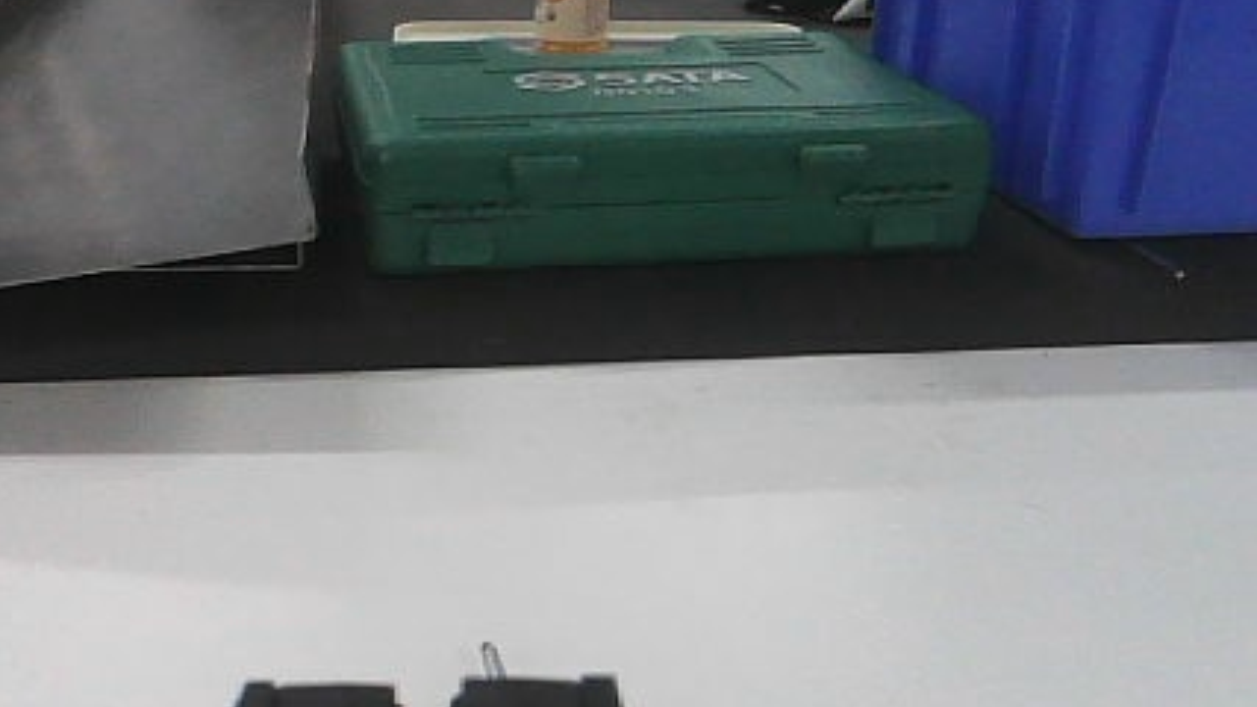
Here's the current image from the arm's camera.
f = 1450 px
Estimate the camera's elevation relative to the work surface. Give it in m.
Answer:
It's 0.295 m up.
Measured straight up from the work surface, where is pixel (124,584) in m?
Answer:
It's 0.000 m up.
